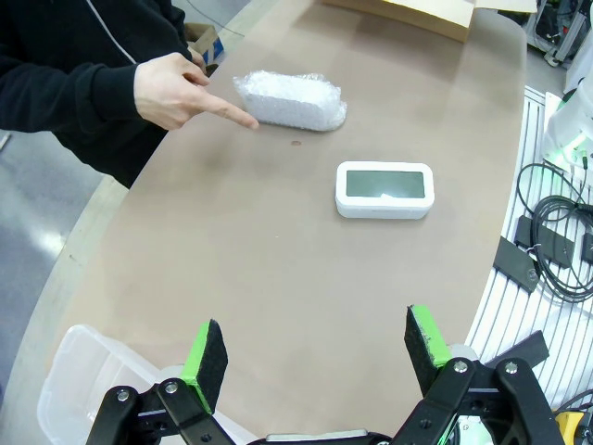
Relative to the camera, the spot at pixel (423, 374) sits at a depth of 11 centimeters.
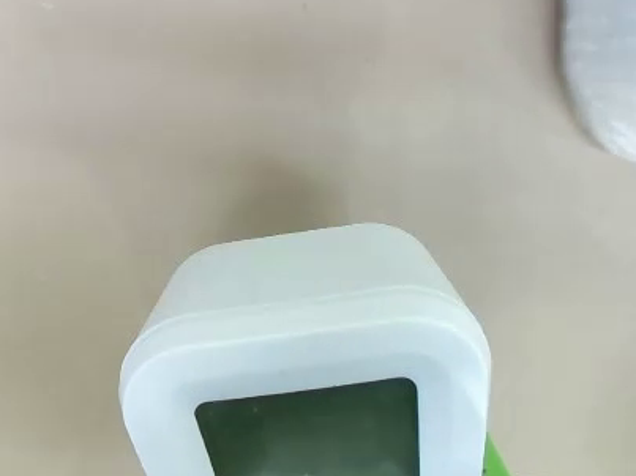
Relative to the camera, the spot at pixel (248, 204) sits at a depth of 21 centimeters.
